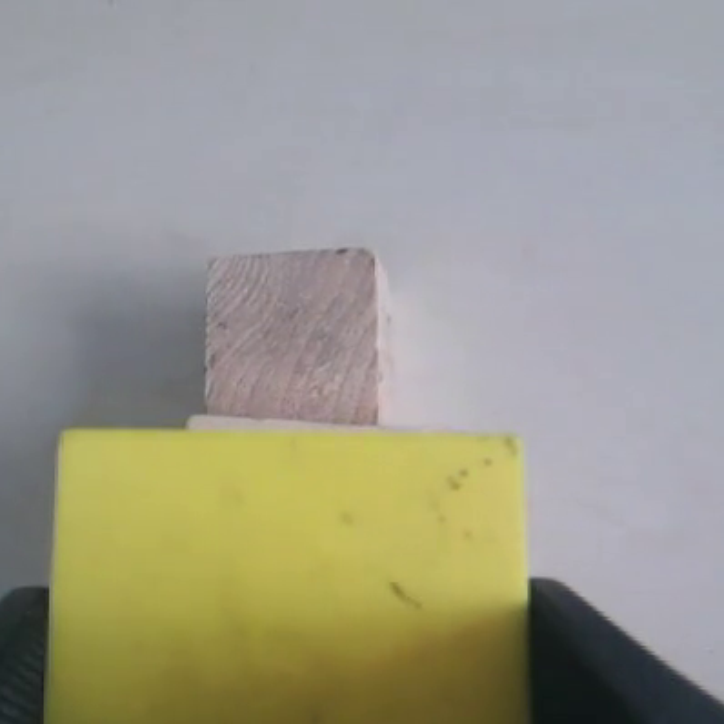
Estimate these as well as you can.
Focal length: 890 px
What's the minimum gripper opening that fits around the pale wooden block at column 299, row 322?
52 mm
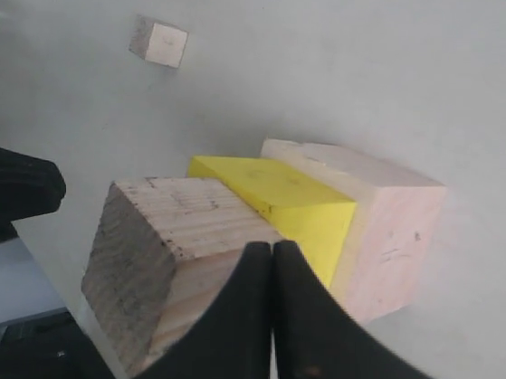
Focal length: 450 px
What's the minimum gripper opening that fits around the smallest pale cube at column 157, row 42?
54 mm
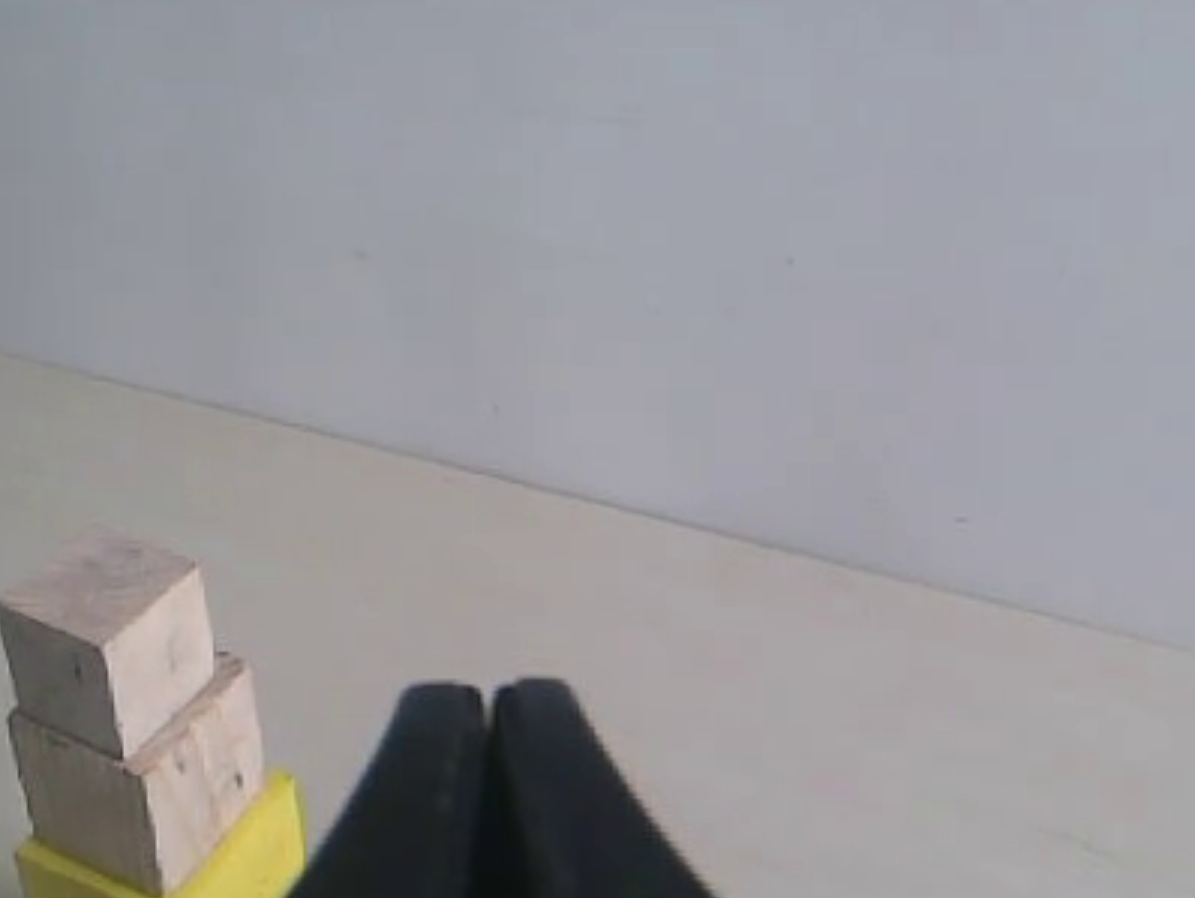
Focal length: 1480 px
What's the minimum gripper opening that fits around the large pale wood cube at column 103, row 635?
59 mm
